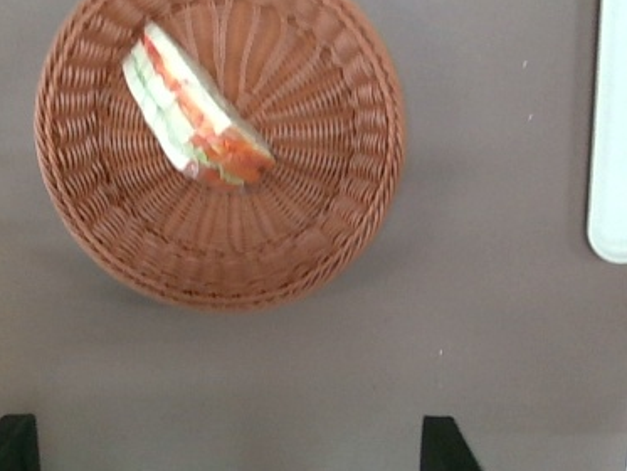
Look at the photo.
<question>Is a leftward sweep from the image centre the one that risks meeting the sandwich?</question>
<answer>yes</answer>
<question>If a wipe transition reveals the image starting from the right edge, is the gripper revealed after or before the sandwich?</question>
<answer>before</answer>
